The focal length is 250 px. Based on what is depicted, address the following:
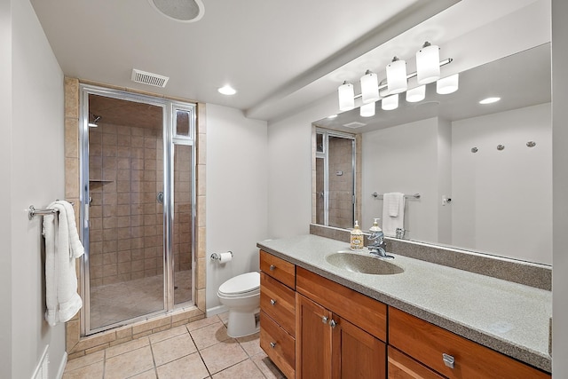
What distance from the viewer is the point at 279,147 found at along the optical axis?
2.80 metres

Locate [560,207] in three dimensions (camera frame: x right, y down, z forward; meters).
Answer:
(0.60, 0.04, 0.54)

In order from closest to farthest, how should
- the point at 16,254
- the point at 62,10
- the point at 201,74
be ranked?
the point at 16,254 → the point at 62,10 → the point at 201,74

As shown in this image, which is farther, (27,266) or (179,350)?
(179,350)

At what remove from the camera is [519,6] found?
1096mm

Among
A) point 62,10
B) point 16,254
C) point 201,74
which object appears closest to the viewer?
point 16,254

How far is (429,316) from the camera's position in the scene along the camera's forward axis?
0.88 metres

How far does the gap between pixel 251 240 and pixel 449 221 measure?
6.64 ft

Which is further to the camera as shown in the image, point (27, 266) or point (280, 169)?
point (280, 169)

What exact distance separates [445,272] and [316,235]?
1.14 meters

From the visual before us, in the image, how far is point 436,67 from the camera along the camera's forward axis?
1.33m

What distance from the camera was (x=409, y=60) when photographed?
5.08 feet

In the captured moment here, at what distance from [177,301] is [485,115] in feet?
9.58

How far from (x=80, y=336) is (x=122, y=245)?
805 mm

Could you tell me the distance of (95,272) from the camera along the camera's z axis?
2348 millimetres

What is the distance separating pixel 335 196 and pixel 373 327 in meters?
1.24

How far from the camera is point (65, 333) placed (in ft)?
6.46

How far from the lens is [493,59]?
1.21m

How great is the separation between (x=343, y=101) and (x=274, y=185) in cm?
132

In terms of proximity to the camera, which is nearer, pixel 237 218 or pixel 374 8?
pixel 374 8

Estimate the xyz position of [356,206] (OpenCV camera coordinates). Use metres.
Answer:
(0.58, 0.14, 2.01)

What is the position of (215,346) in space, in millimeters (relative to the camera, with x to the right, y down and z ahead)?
(-586, 1338, 2133)

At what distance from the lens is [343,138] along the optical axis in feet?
6.97
